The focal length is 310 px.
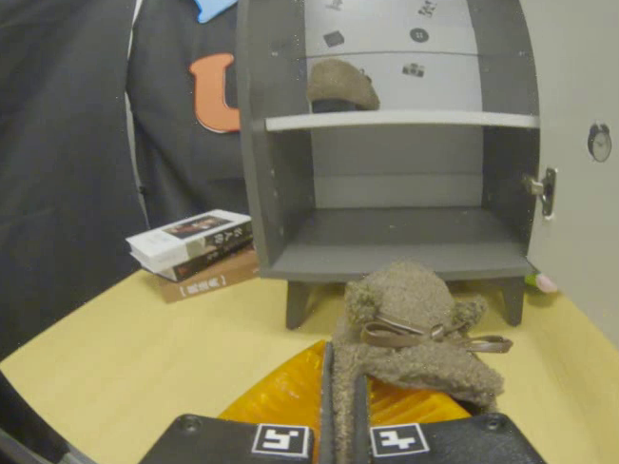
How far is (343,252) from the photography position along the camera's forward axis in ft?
1.420

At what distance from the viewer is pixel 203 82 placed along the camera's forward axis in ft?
2.620

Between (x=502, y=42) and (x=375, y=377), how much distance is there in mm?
526

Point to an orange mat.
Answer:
[291,394]

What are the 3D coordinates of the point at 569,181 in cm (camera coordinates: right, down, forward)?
(26.3, -5.8, 22.4)

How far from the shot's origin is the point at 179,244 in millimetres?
549

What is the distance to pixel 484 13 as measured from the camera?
0.331 metres

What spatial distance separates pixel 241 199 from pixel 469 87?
710 mm

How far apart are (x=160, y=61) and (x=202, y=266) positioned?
81.6cm

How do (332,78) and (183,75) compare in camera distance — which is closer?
(332,78)

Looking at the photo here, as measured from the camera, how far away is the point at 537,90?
25.1 cm

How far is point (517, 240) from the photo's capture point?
0.394 m

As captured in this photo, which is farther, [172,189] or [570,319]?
[172,189]

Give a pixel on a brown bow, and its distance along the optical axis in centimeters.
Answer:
(429, 337), 12.7 centimeters

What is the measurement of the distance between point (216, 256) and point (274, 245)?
0.259 m

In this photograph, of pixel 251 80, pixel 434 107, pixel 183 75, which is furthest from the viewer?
pixel 183 75

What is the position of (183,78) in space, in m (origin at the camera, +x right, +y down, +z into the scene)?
(-0.422, -0.560, 0.812)

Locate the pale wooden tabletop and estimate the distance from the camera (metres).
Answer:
[129, 360], 0.380 metres

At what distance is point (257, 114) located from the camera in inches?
13.68

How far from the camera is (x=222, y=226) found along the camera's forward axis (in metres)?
0.641

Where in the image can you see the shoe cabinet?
(386, 94)
